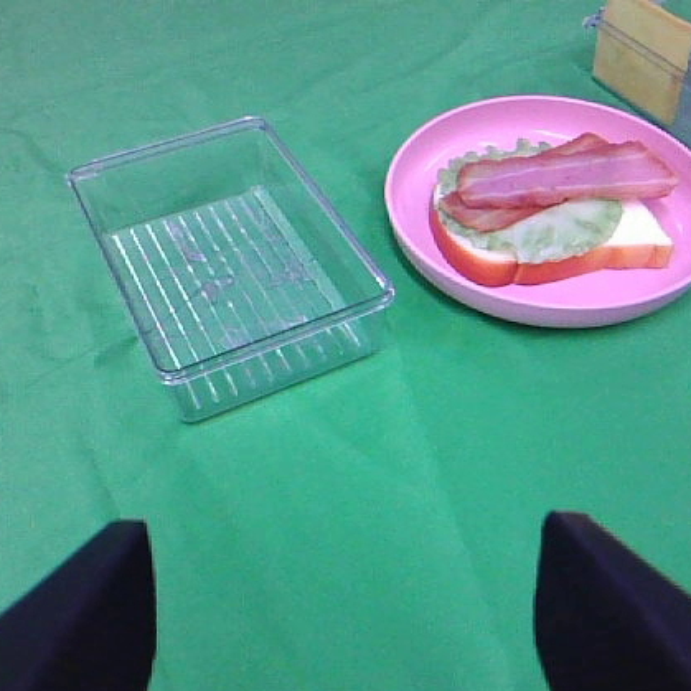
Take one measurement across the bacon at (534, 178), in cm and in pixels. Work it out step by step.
Real size: about 13.5 cm
Endpoints: (458, 184), (669, 168)
Size in the image = sqrt((669 - 458)^2 + (184 - 168)^2) = 212 px
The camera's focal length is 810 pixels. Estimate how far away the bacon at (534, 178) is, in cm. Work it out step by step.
Depth = focal length * real size / size in the image = 810 * 13.5 / 212 = 51.6 cm
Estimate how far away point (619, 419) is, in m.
0.44
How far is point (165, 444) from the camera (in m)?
0.43
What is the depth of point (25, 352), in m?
0.47
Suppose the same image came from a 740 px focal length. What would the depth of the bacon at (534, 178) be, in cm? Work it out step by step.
Depth = focal length * real size / size in the image = 740 * 13.5 / 212 = 47.1 cm
